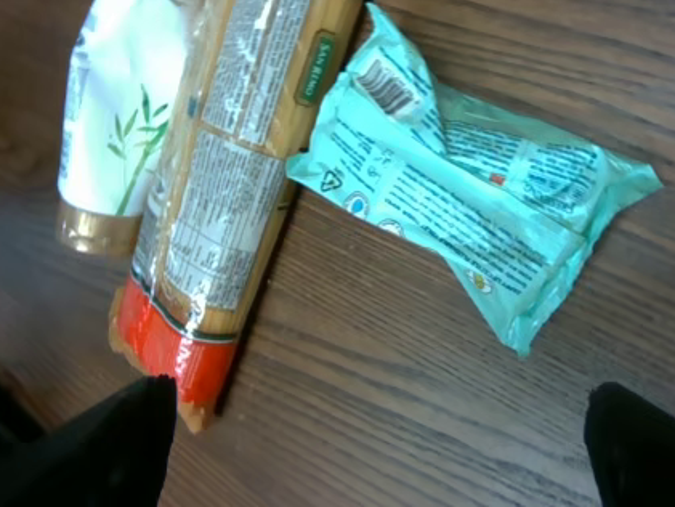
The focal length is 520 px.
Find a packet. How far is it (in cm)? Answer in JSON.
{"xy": [452, 170], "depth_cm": 18.6}
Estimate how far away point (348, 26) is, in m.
0.228
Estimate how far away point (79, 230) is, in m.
0.283
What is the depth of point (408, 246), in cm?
23.3
